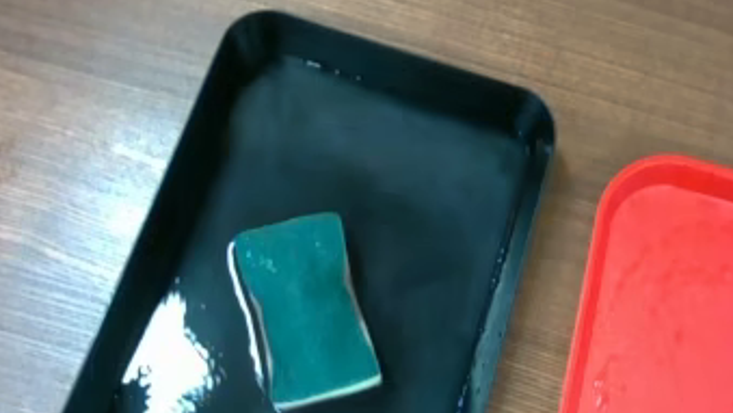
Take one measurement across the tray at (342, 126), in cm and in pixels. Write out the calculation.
True span ≈ 19.4 cm
Opposite edges: (135, 251), (496, 364)
Apparent span = √((496 − 135)² + (364 − 251)²) = 378 px
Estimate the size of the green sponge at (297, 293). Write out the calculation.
True span ≈ 8.9 cm
Opposite edges: (280, 224), (325, 398)
Apparent span = √((325 − 280)² + (398 − 224)²) = 180 px
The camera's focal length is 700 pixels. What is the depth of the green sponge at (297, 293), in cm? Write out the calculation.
Depth = focal length × true span / apparent span = 700 × 8.9 / 180 = 34.6 cm
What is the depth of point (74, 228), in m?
0.377
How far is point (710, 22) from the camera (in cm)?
45.2
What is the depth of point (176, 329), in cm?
36.8
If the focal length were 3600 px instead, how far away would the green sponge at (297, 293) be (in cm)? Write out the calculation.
Depth = focal length × true span / apparent span = 3600 × 8.9 / 180 = 178.0 cm
